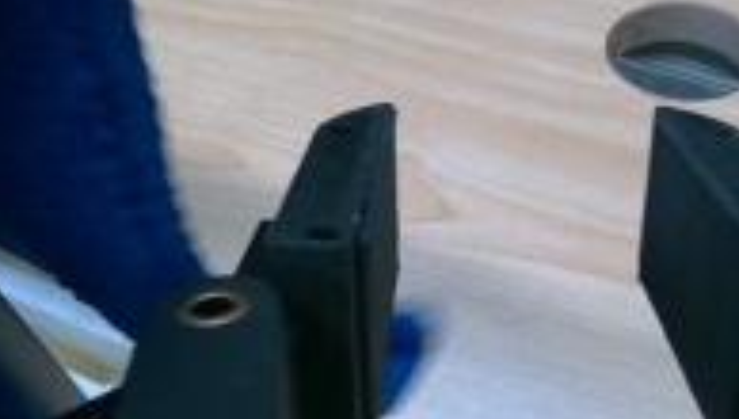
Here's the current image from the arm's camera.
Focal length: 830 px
Looking at the point at (158, 367) and the point at (558, 394), what sits nearer the lens is the point at (158, 367).
From the lens, the point at (695, 184) is about 8.6 centimetres away.
Measured in 3D, the distance from the point at (558, 394) to the point at (158, 367) is 14.3 centimetres.
